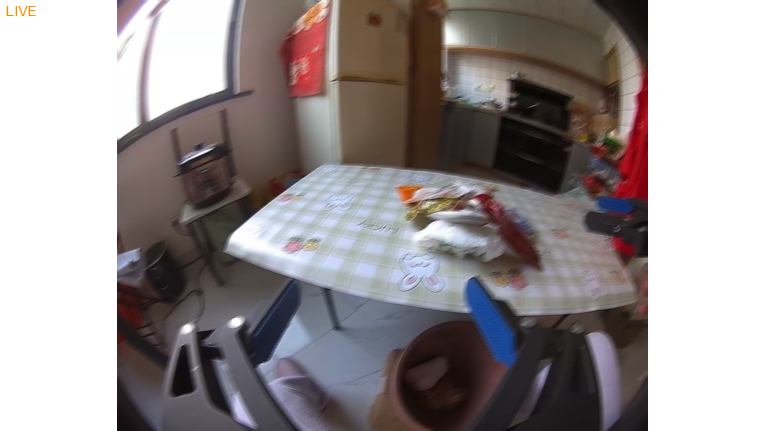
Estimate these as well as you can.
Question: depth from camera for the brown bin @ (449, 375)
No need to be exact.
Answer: 17 inches.

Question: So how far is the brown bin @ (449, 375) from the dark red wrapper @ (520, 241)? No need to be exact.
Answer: 16 inches.

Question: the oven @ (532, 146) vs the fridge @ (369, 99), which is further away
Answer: The oven.

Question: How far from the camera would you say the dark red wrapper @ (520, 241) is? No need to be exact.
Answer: 14 inches.

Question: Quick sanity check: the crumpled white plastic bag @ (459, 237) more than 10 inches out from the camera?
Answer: Yes.

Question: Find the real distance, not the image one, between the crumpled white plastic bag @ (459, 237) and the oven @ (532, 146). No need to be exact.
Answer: 88 inches.

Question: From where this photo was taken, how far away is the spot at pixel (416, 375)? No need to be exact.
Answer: 15 inches.

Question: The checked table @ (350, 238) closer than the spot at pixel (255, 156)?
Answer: Yes.

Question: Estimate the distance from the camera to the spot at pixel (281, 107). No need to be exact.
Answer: 43 inches.

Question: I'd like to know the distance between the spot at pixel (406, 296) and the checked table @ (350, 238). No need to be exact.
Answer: 7 inches.

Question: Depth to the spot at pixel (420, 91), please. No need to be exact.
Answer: 40 inches.

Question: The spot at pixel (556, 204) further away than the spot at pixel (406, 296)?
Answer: Yes.

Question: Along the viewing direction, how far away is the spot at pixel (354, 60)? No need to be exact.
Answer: 27 inches.

